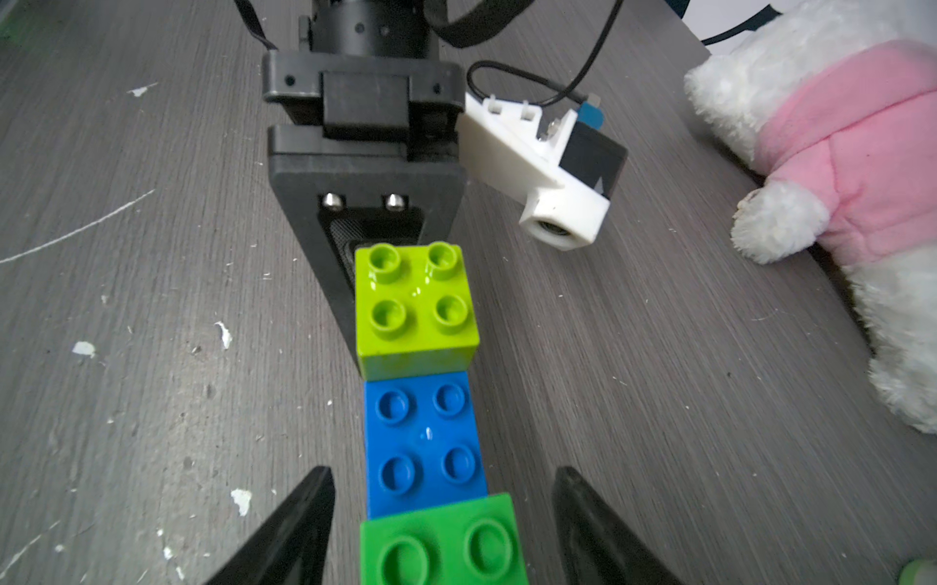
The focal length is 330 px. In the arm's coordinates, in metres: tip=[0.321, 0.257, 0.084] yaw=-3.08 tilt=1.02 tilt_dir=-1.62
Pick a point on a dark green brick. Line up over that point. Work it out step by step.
Dark green brick: at (441, 547)
Going straight down, the gripper lands at: (455, 481)
Gap right in the image ≈ -0.008 m
Gap up in the image ≈ -0.013 m
Image right, in the arm's axes = (cos(yaw), sin(yaw)) = (cos(-3.08), sin(-3.08)) = (-0.998, -0.062)
Image up, in the arm's axes = (-sin(yaw), cos(yaw)) = (0.062, -0.998)
Move = gap right × image right + gap up × image up = -0.008 × (-0.998, -0.062) + (-0.013) × (0.062, -0.998) = (0.007, 0.013) m
Target = tip + move = (0.321, 0.257) + (0.007, 0.013) = (0.328, 0.270) m
Length of the move = √(0.007² + 0.013²) = 0.015 m
Lined up already (within 0.02 m)? 0.015 < 0.02, so yes
